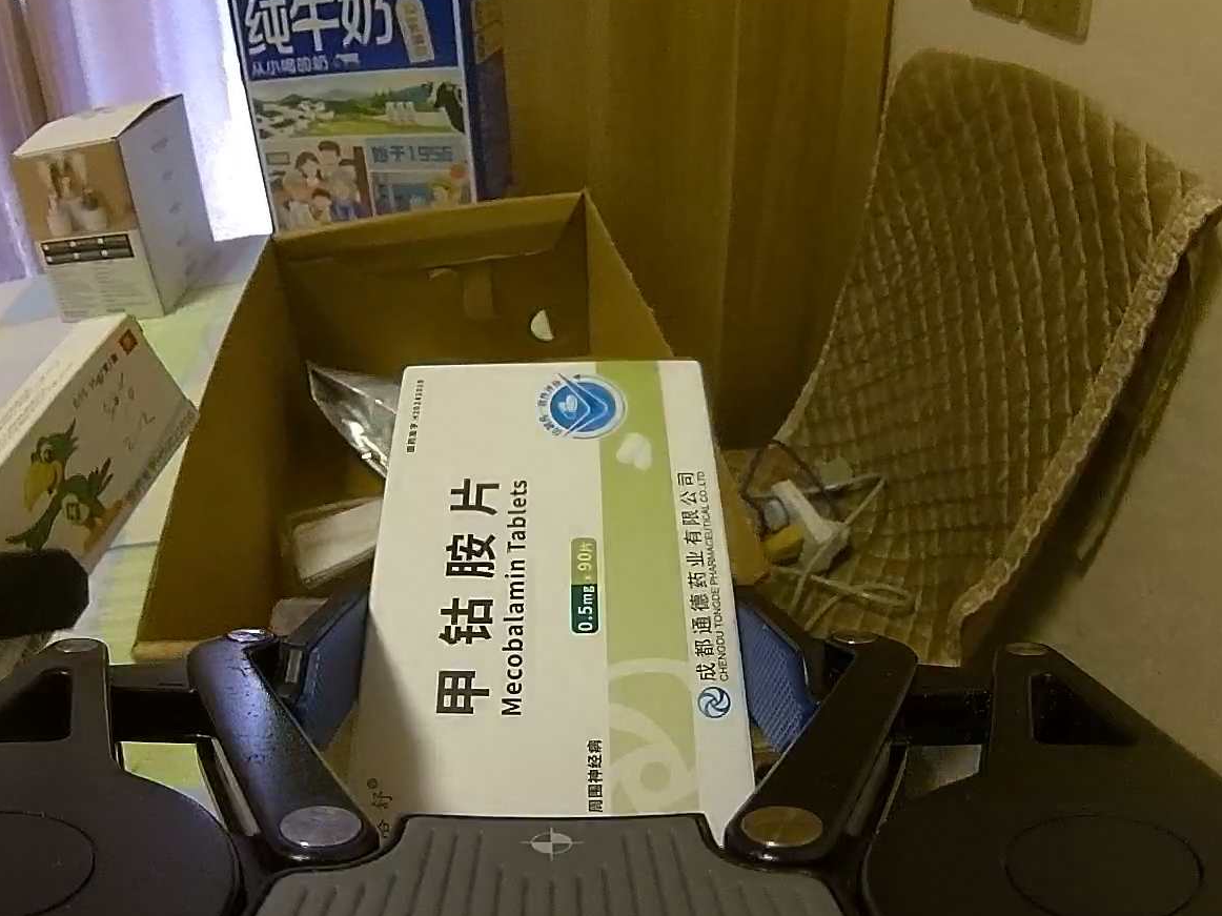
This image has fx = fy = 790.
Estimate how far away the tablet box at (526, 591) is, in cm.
13.6
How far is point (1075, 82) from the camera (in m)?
0.534
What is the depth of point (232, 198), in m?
1.540
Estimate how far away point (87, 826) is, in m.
0.051
